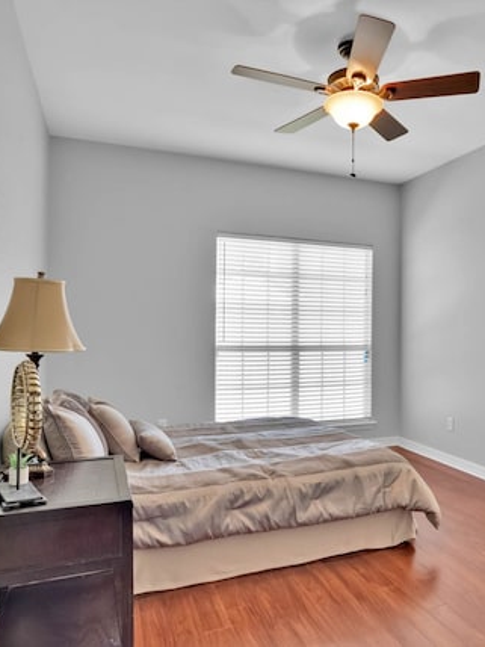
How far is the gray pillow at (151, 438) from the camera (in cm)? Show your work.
Endpoints: (130, 421), (177, 460)
Actual size: about 34.5 cm
Size in pixels = sqrt((177 - 130)^2 + (460 - 421)^2) = 61 px
Focal length: about 520 px
Distance from the camera = focal length * actual size / size in pixels = 520 * 34.5 / 61 = 294.1 cm
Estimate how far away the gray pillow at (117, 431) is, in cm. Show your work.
Endpoints: (101, 401), (134, 462)
Actual size: about 38.6 cm
Size in pixels = sqrt((134 - 101)^2 + (462 - 401)^2) = 69 px
Distance from the camera = focal length * actual size / size in pixels = 520 * 38.6 / 69 = 290.9 cm
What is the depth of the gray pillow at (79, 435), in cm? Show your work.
Endpoints: (43, 433), (101, 433)
Actual size: about 27.2 cm
Size in pixels = 101 - 43 = 58 px
Distance from the camera = focal length * actual size / size in pixels = 520 * 27.2 / 58 = 243.9 cm
